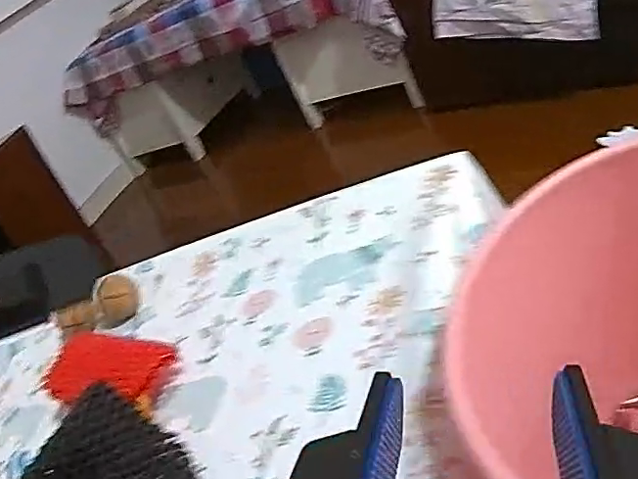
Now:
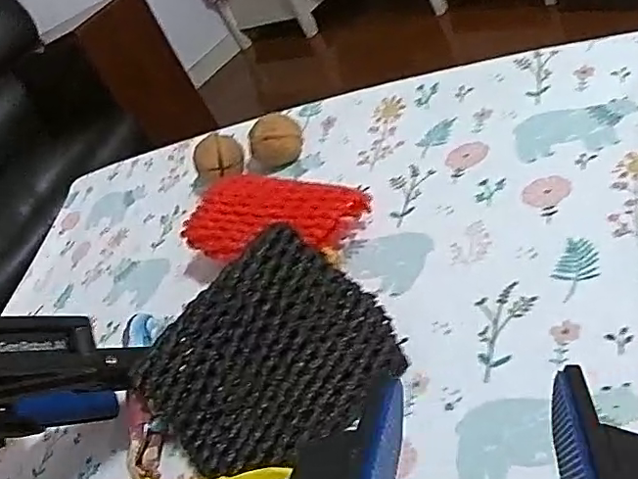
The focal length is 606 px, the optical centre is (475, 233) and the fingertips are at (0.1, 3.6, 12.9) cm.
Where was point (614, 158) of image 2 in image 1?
[368, 296]
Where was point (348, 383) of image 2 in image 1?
out of view
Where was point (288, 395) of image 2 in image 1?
out of view
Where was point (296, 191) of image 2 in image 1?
[122, 347]
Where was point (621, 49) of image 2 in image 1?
[389, 188]
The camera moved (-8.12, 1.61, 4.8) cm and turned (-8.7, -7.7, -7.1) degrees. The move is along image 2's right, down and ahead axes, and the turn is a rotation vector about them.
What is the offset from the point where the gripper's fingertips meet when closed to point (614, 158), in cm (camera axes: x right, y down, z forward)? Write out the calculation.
In image 1: (368, 296)
Lens distortion: small
Without the rotation = (368, 296) rotated by (8.7, 7.7, 7.1) degrees = (449, 195)
Parallax in x = 449 - 614 = -165 px
Pixels from centre = 449 - 475 = -26 px
Depth = (focal length × move right - pixels from centre × move ahead) / parallax = (606 × (-8.12) - (-26) × 4.8) / (-165) = (-4920.72 - (-124.8)) / (-165) = -4795.92 / (-165) = 29.1 cm
Right of the camera ≈ 6.8 cm
Down from the camera ≈ -3.7 cm
Offset = (right, down, depth) - fingertips = (6.8, -3.7, 29.1) - (0.1, 3.6, 12.9) = (6.7, -7.3, 16.2) cm
Between the fingers? no
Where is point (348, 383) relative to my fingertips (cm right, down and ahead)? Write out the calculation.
In image 1: out of view, so can't triangulate
Estimated depth ≈ 21.9 cm
Right of the camera ≈ -4.8 cm
Down from the camera ≈ 5.6 cm
Offset = (right, down, depth) - fingertips = (-4.8, 5.6, 21.9) - (0.1, 3.6, 12.9) = (-4.9, 2.0, 9.0) cm
Between the fingers? no
